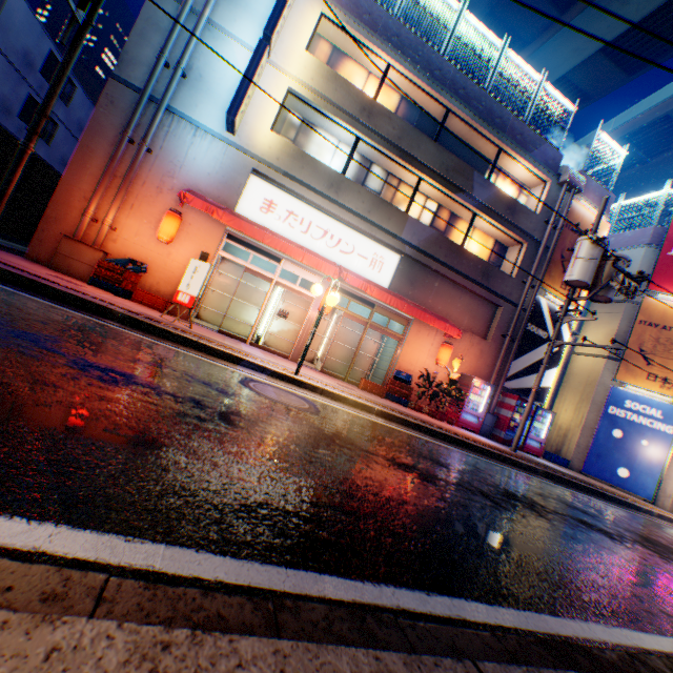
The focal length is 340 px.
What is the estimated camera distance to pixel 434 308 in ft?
44.9

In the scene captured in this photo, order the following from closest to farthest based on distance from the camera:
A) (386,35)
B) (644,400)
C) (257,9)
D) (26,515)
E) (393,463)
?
(26,515), (393,463), (257,9), (386,35), (644,400)

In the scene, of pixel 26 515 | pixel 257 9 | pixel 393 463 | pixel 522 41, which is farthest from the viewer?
pixel 522 41

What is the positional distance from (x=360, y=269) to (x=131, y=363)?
975 centimetres

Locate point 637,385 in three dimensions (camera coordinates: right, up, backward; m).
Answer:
(13.95, -2.26, -15.58)

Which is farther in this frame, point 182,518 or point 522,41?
point 522,41

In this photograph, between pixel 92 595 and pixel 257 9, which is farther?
pixel 257 9

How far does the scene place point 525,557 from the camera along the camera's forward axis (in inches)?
107

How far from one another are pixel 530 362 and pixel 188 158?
15.3 meters

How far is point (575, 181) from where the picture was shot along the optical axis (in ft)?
47.9

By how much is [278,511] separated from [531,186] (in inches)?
719

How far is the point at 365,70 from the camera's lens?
12.9 meters

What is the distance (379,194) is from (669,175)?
1073 inches

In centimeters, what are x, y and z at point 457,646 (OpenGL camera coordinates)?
(50, -126, -137)

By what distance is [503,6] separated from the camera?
848 inches

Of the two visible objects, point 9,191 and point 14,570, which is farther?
point 9,191

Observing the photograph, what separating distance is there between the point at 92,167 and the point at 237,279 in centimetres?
509

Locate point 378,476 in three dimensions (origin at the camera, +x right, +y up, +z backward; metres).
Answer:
(0.40, -1.36, -3.26)

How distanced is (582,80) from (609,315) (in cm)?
1894

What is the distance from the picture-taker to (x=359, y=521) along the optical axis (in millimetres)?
2162

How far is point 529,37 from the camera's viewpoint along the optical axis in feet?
74.1

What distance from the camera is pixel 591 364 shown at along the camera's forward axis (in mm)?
16938

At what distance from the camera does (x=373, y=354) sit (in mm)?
14734
